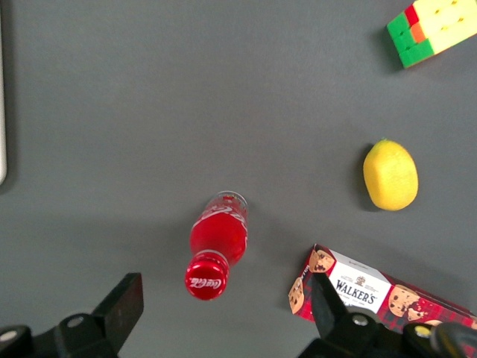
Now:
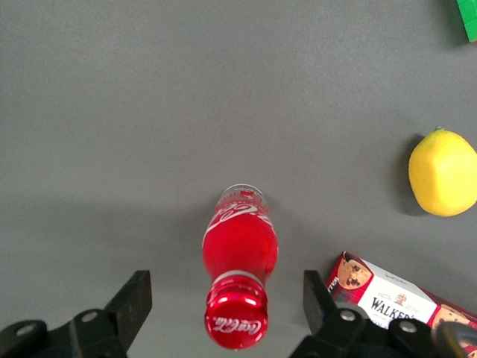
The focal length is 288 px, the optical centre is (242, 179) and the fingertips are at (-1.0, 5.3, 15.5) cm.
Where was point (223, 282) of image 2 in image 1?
[198, 256]
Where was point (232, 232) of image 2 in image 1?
[209, 226]
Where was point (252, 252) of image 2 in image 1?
[222, 239]
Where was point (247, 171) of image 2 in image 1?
[231, 181]
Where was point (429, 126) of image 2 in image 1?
[377, 136]
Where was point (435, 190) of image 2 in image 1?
[380, 189]
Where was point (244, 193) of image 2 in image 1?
[225, 198]
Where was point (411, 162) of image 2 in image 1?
[364, 167]
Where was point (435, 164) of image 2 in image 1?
[378, 168]
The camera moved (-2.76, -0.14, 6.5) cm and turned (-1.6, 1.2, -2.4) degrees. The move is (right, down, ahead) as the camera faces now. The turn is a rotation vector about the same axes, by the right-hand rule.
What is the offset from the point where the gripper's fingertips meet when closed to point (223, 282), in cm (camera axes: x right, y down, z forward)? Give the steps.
In image 1: (198, 256)
Lens distortion: small
Corrected for the turn = (198, 256) rotated by (1.6, -1.2, 2.4) degrees = (189, 246)
Parallax in y = 246 - 282 = -36 px
Pixels from centre = 246 - 179 = 67 px
Depth = (focal length * move down - pixels from centre * move ahead) / parallax = (288 * (-0.14) - 67 * 6.5) / (-36) = (-40.32 - 435.5) / (-36) = -475.82 / (-36) = 13.2 cm
Right of the camera = (x - centre x) * depth / focal length = (223 - 242) * 13.2 / 288 = -0.9 cm
Down from the camera = (y - centre y) * depth / focal length = (282 - 179) * 13.2 / 288 = 4.7 cm
From the fingertips = (right, down, depth) - fingertips = (-0.9, 4.7, 13.2) - (-1.0, 5.3, 15.5) = (0.1, -0.6, -2.3) cm
Would closing now pinch that exact spot? yes
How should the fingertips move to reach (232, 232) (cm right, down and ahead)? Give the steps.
In image 1: (209, 226)
Lens distortion: small
Corrected for the turn = (209, 226) rotated by (1.6, -1.2, 2.4) degrees = (201, 216)
Parallax in x = 201 - 232 = -31 px
Pixels from centre = 201 - 242 = -41 px
Depth = (focal length * move right - pixels from centre * move ahead) / parallax = (288 * (-2.76) - (-41) * 6.5) / (-31) = (-794.88 - (-266.5)) / (-31) = -528.38 / (-31) = 17.0 cm
Right of the camera = (x - centre x) * depth / focal length = (232 - 242) * 17.0 / 288 = -0.6 cm
Down from the camera = (y - centre y) * depth / focal length = (232 - 179) * 17.0 / 288 = 3.1 cm
From the fingertips = (right, down, depth) - fingertips = (-0.6, 3.1, 17.0) - (-1.0, 5.3, 15.5) = (0.4, -2.2, 1.5) cm
Would closing now pinch that exact spot? no
